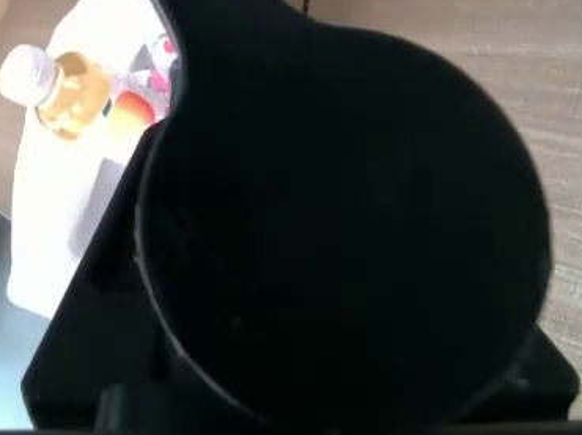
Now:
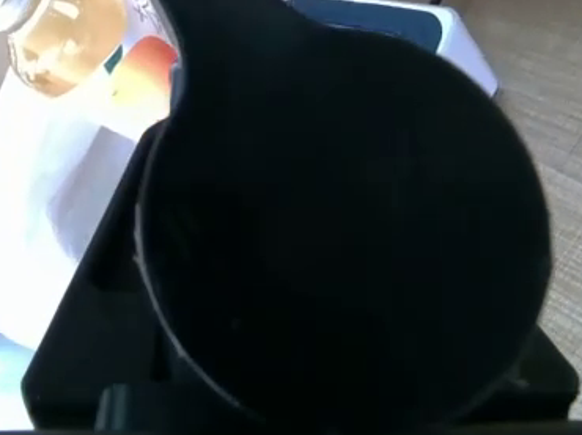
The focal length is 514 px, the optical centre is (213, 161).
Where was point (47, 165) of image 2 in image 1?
[62, 213]
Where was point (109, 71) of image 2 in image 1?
[105, 115]
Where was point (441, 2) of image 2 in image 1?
hidden
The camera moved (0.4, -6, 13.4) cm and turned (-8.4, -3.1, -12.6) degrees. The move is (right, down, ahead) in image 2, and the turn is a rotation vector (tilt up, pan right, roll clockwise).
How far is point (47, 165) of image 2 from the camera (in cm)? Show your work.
Same point in image 1: (62, 213)
Lens distortion: small
Without the rotation = (62, 213) rotated by (8.4, 3.1, 12.6) degrees = (92, 107)
Disparity in y = 107 - 165 = -58 px
Pixels from centre = 107 - 161 = -54 px
Depth = (focal length * move down - pixels from centre * move ahead) / disparity = (514 * (-6) - (-54) * 13.4) / (-58) = (-3084 - (-723.6)) / (-58) = -2360.4 / (-58) = 40.7 cm
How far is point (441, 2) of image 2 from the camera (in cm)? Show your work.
Same point in image 1: hidden, so can't triangulate
Depth ≈ 29.5 cm
